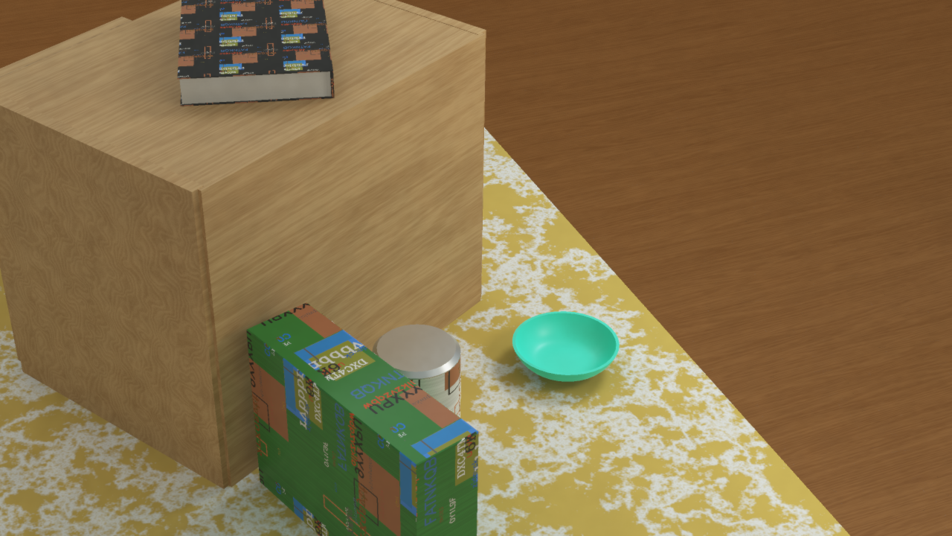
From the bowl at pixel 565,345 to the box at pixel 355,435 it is 1.2 ft.
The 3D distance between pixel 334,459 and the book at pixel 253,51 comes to 1.1 ft.
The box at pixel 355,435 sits 3.6 ft from the camera.
